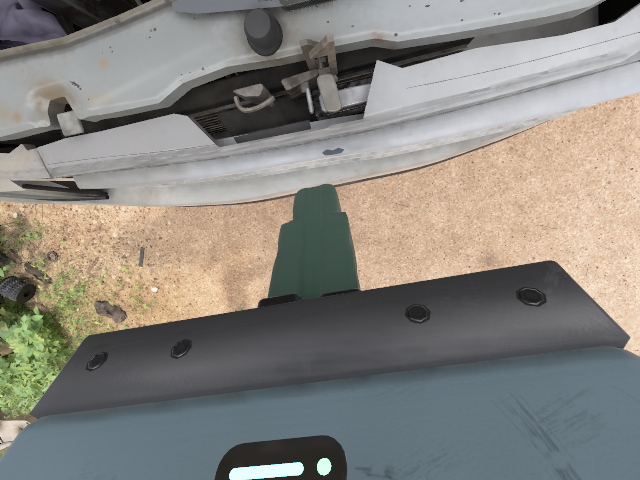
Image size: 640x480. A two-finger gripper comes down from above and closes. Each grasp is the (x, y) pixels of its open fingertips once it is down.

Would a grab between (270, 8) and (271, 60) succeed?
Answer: Yes

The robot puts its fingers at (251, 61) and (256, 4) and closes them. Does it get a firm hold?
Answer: Yes

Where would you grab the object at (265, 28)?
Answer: [[241, 54], [288, 14]]

